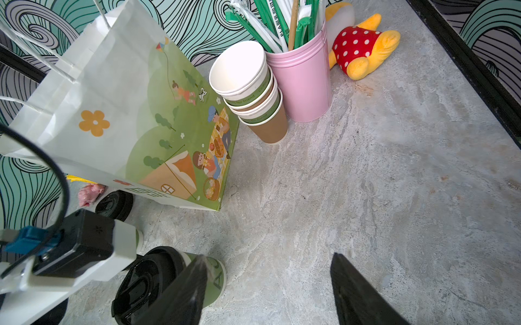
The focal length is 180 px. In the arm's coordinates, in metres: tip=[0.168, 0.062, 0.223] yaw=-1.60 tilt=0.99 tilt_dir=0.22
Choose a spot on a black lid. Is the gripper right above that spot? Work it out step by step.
Black lid: pixel (154, 271)
Spot straight below the gripper: (316, 261)
Offset right in the image ≈ -0.186 m
Offset up in the image ≈ -0.009 m
Image right, in the arm's axes = (cos(yaw), sin(yaw)) = (cos(-1.60), sin(-1.60)) = (-0.029, -1.000)
Image up, in the arm's axes = (-sin(yaw), cos(yaw)) = (1.000, -0.029)
Move = offset right × image right + offset up × image up = -0.186 × (-0.029, -1.000) + (-0.009) × (1.000, -0.029) = (-0.004, 0.186) m
Target = tip + move = (0.168, 0.062) + (-0.004, 0.186) = (0.164, 0.248) m
Distance to move = √((-0.004)² + 0.186²) = 0.186 m
Lined up (within 0.02 m)? 0.186 ≥ 0.02, so no
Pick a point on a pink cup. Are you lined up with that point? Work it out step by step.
Pink cup: pixel (301, 65)
Spot straight below the gripper: (316, 261)
Offset right in the image ≈ 0.023 m (measured in the arm's xy plane; from this camera angle, the point appears left of the landing spot)
Offset up in the image ≈ 0.244 m
Image right, in the arm's axes = (cos(yaw), sin(yaw)) = (cos(-1.60), sin(-1.60)) = (-0.029, -1.000)
Image up, in the arm's axes = (-sin(yaw), cos(yaw)) = (1.000, -0.029)
Move = offset right × image right + offset up × image up = 0.023 × (-0.029, -1.000) + 0.244 × (1.000, -0.029) = (0.243, -0.030) m
Target = tip + move = (0.168, 0.062) + (0.243, -0.030) = (0.411, 0.032) m
Distance to move = √(0.243² + (-0.030)²) = 0.245 m
Lined up (within 0.02 m)? 0.245 ≥ 0.02, so no
